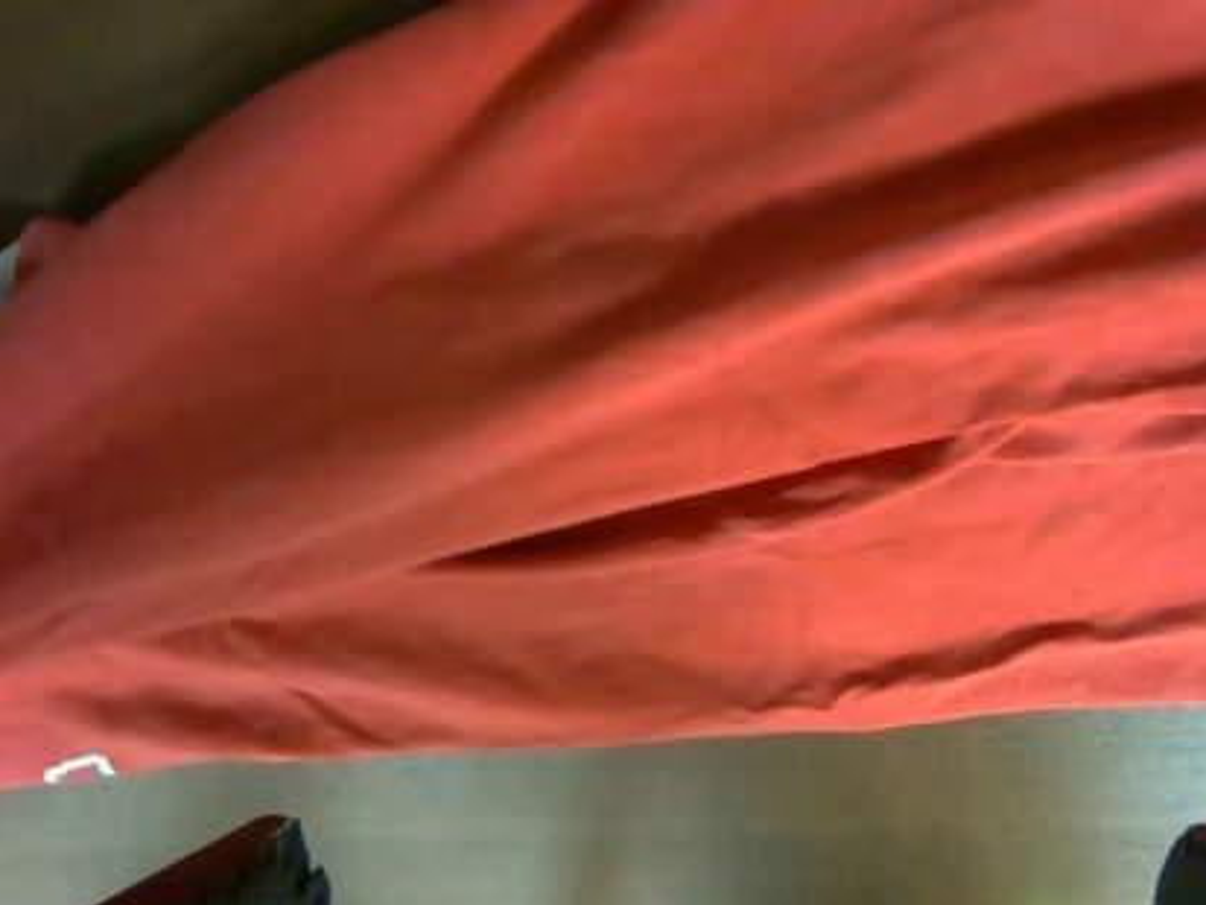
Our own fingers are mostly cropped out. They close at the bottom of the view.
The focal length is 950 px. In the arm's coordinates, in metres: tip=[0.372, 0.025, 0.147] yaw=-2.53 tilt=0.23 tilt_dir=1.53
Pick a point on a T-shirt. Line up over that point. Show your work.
T-shirt: pixel (716, 366)
Going straight down, the gripper lands at: (830, 314)
Gap right in the image ≈ -0.025 m
Gap up in the image ≈ -0.013 m
Image right, in the arm's axes = (cos(yaw), sin(yaw)) = (cos(-2.53), sin(-2.53)) = (-0.819, -0.574)
Image up, in the arm's axes = (-sin(yaw), cos(yaw)) = (0.574, -0.819)
Move = gap right × image right + gap up × image up = -0.025 × (-0.819, -0.574) + (-0.013) × (0.574, -0.819) = (0.013, 0.025) m
Goal = tip + move = (0.372, 0.025) + (0.013, 0.025) = (0.385, 0.050) m
Length of the move = √(0.013² + 0.025²) = 0.028 m
Already lined up (within 0.02 m)? 0.028 ≥ 0.02, so no
